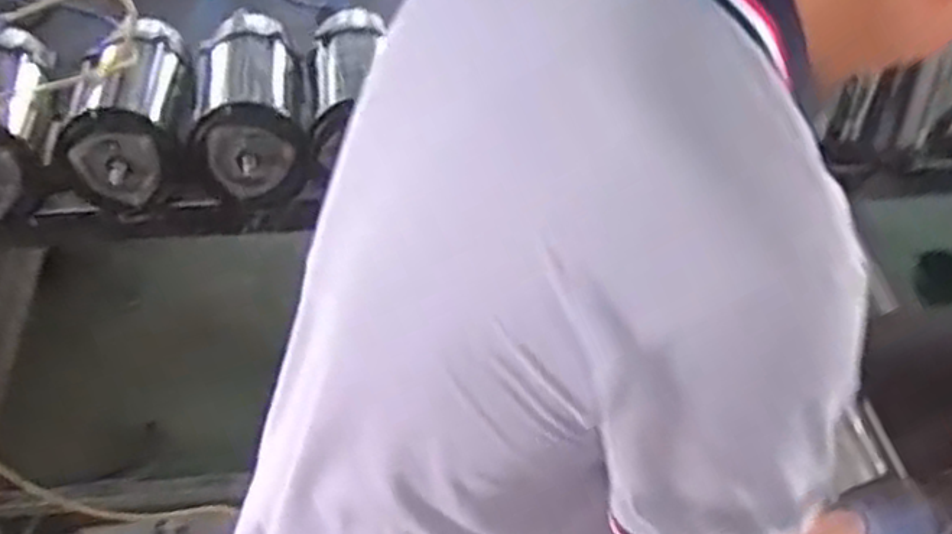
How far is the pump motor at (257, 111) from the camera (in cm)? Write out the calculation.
Edge pixels: (248, 11), (247, 212)
Real span ≈ 24.9 cm
Apparent span = √((248 − 247)² + (212 − 11)²) = 201 px
Focal length ≈ 1000 px
Depth = focal length × real span ÷ apparent span = 1000 × 24.9 ÷ 201 = 123.9 cm
